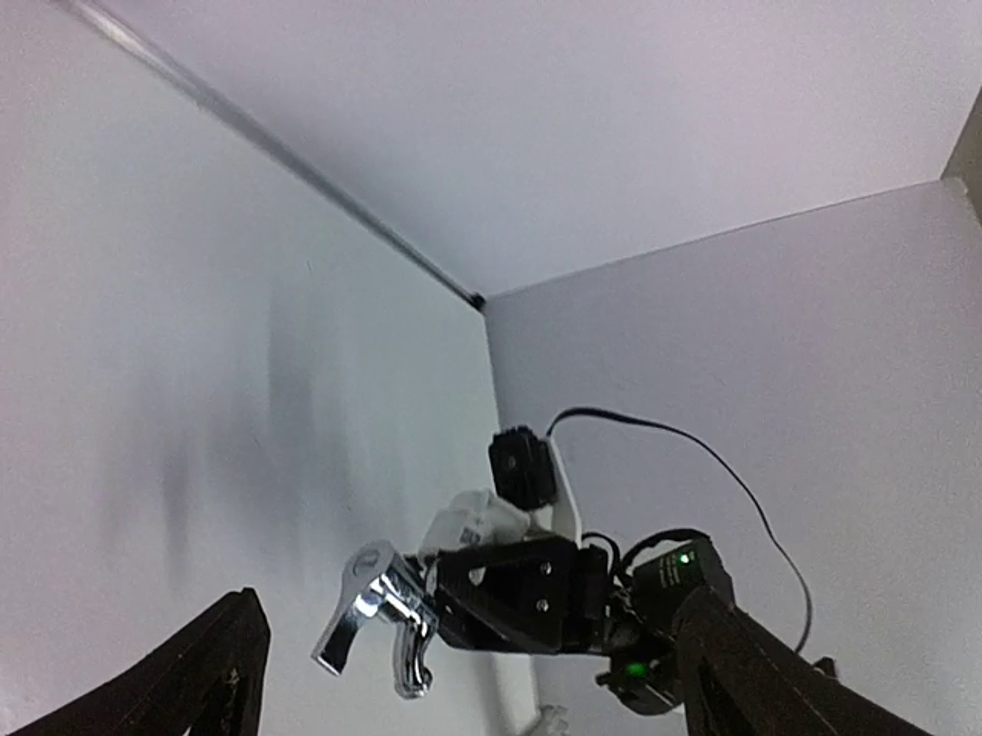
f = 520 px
With the gripper as reference, the silver faucet near (x=379, y=583) sits to the left.
In the pointing direction, the distance still to close between the jaws and the silver faucet near (x=379, y=583) is 8.7 cm.
